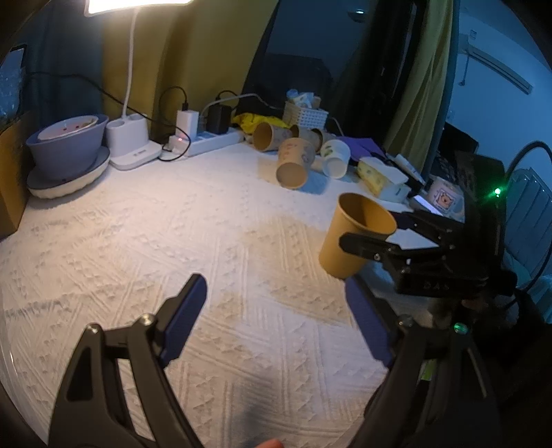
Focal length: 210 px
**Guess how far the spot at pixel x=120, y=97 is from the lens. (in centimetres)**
25.7 centimeters

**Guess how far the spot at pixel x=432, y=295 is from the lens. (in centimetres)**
11.3 centimeters

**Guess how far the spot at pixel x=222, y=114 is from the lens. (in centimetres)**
41.0 centimeters

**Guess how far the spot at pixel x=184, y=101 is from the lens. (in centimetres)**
34.5 centimeters

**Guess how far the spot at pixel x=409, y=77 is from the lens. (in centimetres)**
74.9 centimeters

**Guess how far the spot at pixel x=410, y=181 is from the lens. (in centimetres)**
51.6 centimeters

